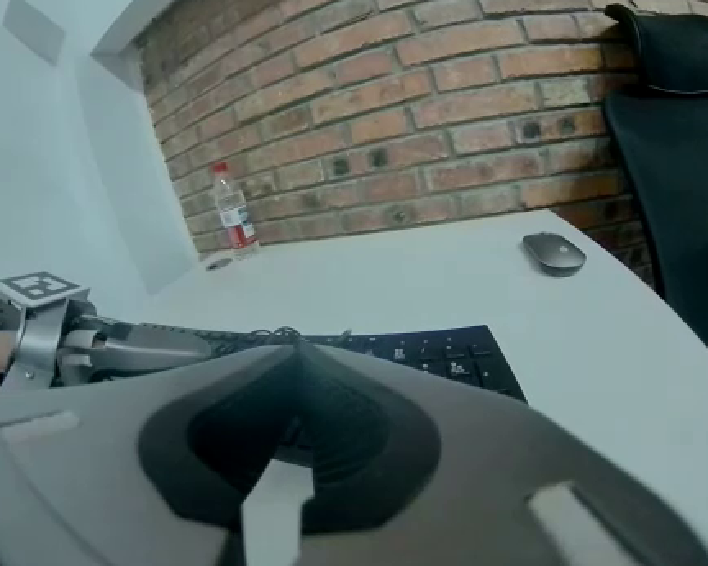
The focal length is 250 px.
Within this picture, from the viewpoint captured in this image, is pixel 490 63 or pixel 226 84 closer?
pixel 490 63

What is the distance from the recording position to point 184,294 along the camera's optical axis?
0.458m

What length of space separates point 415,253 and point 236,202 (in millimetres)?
391

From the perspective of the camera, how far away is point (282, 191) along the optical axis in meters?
0.538

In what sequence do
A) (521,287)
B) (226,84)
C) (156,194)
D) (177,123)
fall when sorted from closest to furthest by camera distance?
(521,287) → (226,84) → (177,123) → (156,194)

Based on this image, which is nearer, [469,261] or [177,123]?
[469,261]

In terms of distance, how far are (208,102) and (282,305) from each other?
0.548m

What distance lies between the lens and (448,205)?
48.9 centimetres

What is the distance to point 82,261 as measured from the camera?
39.1 cm

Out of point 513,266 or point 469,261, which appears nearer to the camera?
point 513,266

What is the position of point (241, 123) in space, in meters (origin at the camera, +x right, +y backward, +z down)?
(-0.257, -0.465, -0.373)

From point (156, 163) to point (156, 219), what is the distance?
178 mm

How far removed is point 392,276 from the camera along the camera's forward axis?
382 mm

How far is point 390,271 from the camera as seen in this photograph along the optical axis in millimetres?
395

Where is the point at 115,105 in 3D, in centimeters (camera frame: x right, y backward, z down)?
(-65.7, -37.3, -47.5)

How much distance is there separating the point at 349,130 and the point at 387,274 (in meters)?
0.302

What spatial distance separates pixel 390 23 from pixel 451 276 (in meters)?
0.467

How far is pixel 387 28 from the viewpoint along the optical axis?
0.323m

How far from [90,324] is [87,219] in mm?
558

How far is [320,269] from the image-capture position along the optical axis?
0.446m

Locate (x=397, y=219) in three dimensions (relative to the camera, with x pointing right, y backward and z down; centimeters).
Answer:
(9.6, -52.4, -13.4)

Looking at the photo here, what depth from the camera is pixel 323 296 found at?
0.372 m

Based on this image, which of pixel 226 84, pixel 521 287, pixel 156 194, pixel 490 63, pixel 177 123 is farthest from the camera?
pixel 156 194
